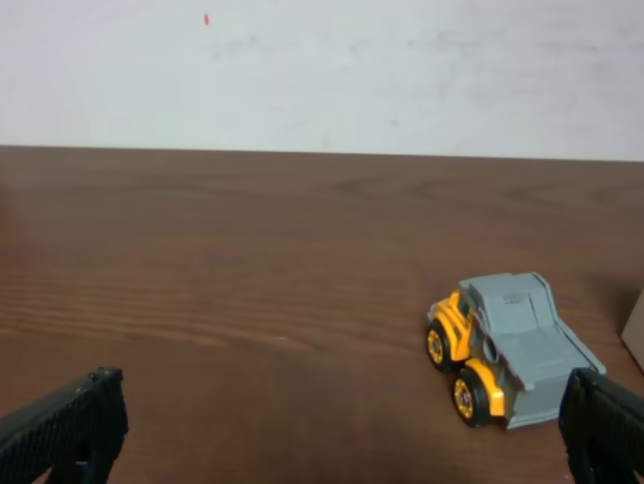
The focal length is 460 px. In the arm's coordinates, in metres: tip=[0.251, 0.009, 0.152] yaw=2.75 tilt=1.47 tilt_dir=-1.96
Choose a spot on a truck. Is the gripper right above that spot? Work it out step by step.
Truck: at (499, 338)
Going straight down, the gripper lands: below the picture
Error right in the picture ≈ 0.090 m
Error up in the picture ≈ 0.118 m
Picture right, in the arm's axes = (cos(yaw), sin(yaw)) = (cos(2.75), sin(2.75)) = (-0.924, 0.382)
Picture up, in the arm's axes = (-sin(yaw), cos(yaw)) = (-0.382, -0.924)
Move = error right · picture right + error up · picture up = 0.090 · (-0.924, 0.382) + 0.118 · (-0.382, -0.924) = (-0.128, -0.075) m
Target = tip + move = (0.251, 0.009) + (-0.128, -0.075) = (0.123, -0.066) m
Distance to move = √((-0.128)² + (-0.075)²) = 0.148 m
Lined up (within 0.02 m)? 0.148 ≥ 0.02, so no
